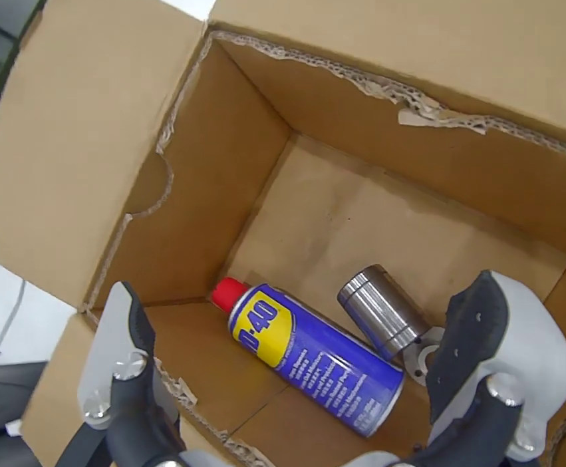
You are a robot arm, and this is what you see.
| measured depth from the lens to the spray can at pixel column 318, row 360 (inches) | 9.8 |
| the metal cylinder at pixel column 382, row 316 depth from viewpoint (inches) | 9.4 |
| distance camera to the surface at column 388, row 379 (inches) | 9.2 |
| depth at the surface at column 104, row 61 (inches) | 9.1 |
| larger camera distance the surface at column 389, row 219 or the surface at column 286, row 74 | surface at column 389, row 219 |
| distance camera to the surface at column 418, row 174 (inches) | 10.6 |
